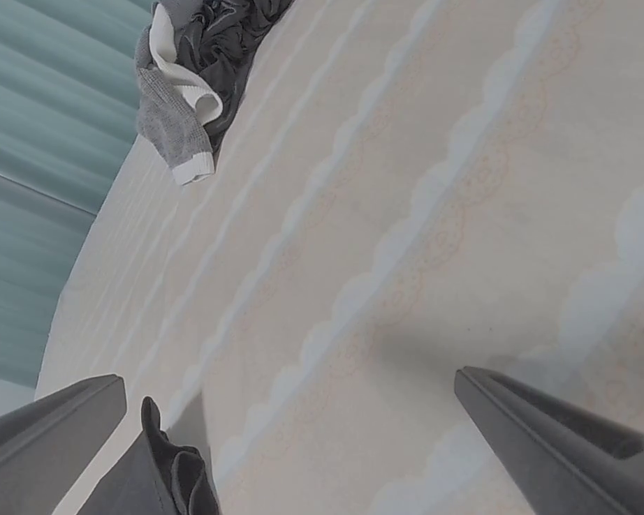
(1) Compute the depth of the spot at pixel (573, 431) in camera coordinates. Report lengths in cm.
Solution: 6.2cm
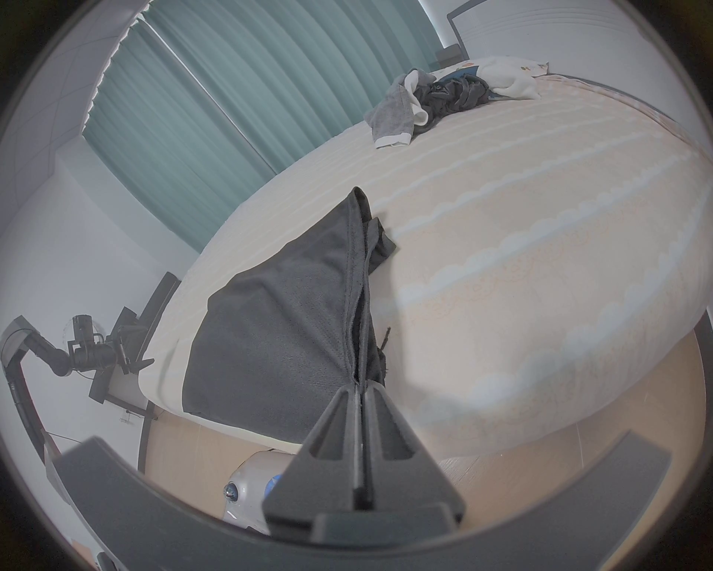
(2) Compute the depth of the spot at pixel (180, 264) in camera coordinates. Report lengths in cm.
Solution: 186.3cm
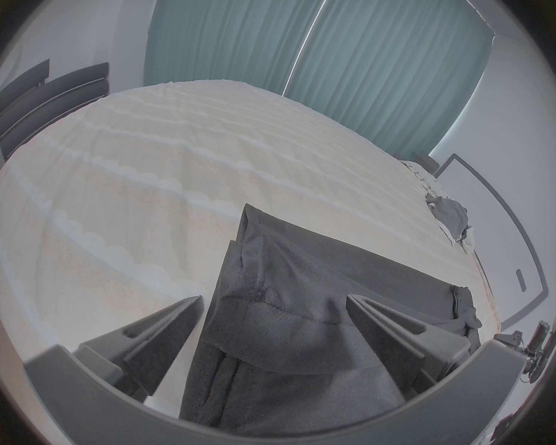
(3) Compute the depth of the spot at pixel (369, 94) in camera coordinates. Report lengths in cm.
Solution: 104.0cm
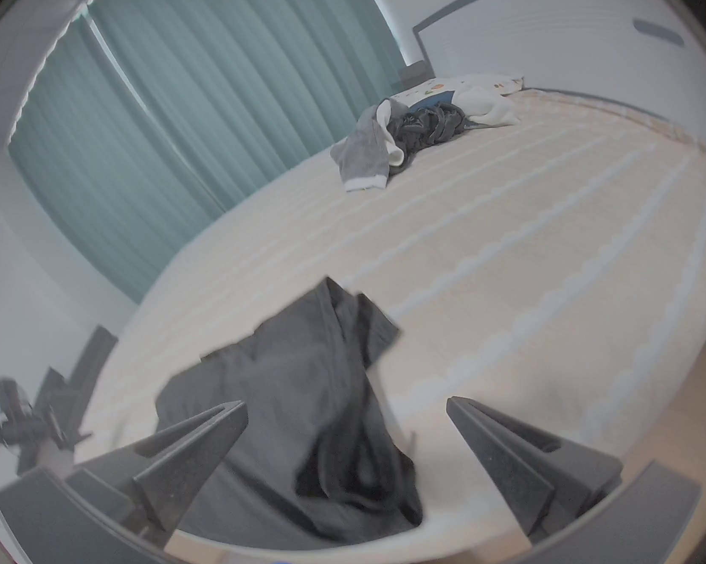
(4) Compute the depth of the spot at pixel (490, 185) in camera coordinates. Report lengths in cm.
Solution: 26.0cm
